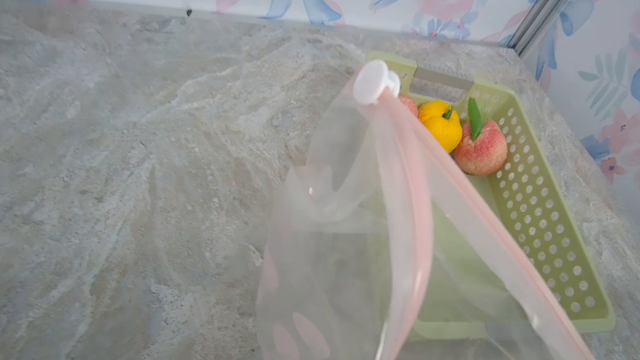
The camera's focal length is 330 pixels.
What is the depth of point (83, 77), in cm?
32.9
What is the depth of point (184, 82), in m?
0.368
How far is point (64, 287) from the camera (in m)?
0.243
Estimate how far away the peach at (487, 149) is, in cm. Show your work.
Actual size ~ 5.9 cm
Edge pixels: (461, 140), (506, 156)
Apparent size = sqrt((506 - 461)**2 + (156 - 140)**2) = 48 px
Depth = focal length * actual size / apparent size = 330 * 5.9 / 48 = 40.6 cm
